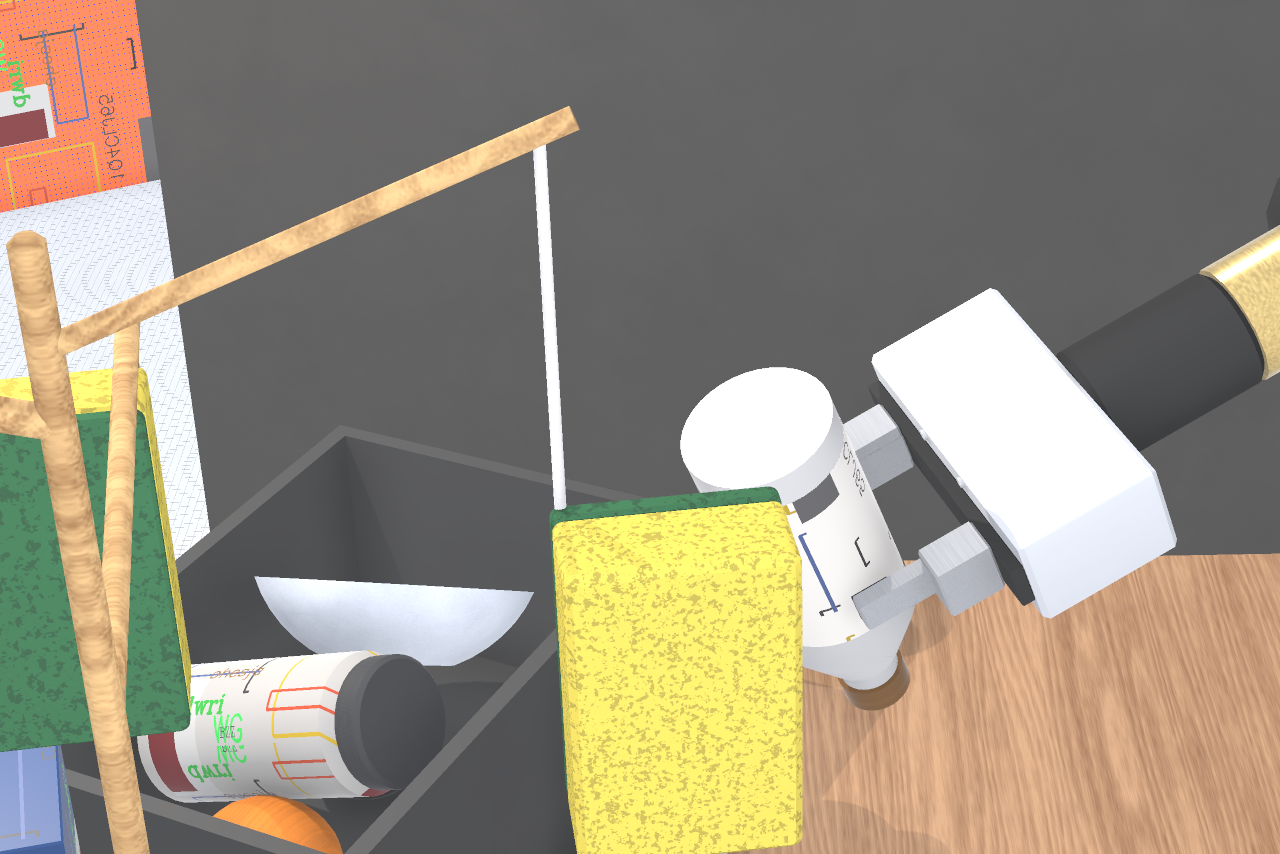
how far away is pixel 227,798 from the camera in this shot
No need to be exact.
111 centimetres
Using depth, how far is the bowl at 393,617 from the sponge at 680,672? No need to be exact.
55 centimetres
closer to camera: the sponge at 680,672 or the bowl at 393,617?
The sponge
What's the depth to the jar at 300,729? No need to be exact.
106 centimetres
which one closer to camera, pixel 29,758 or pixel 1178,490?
Pixel 29,758
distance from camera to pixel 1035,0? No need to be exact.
148 centimetres
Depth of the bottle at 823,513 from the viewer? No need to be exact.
97 centimetres
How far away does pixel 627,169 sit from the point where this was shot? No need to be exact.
153 centimetres
